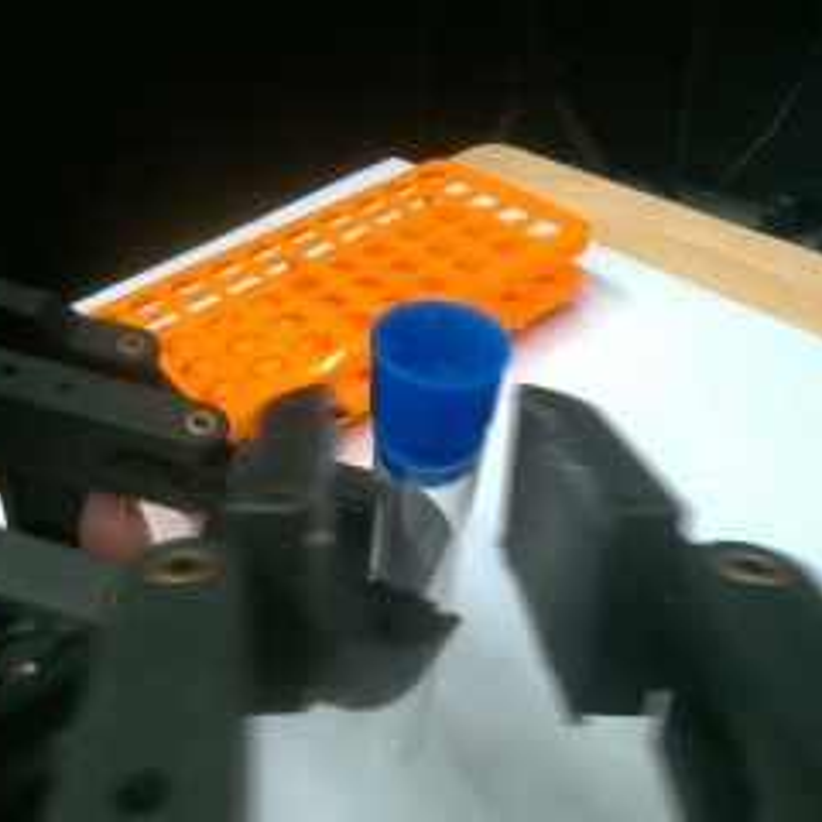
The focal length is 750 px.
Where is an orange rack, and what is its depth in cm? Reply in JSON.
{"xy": [262, 316], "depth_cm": 34.5}
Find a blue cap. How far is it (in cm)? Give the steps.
Location: (436, 340)
Edges: (440, 303), (440, 481)
Size in pixels = 481 - 303 = 178 px
True size ≈ 1.7 cm
Distance from the camera = focal length * true size / size in pixels = 750 * 1.7 / 178 = 7.2 cm
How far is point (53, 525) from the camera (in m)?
0.135
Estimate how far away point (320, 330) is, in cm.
33.1
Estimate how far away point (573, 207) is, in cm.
50.7
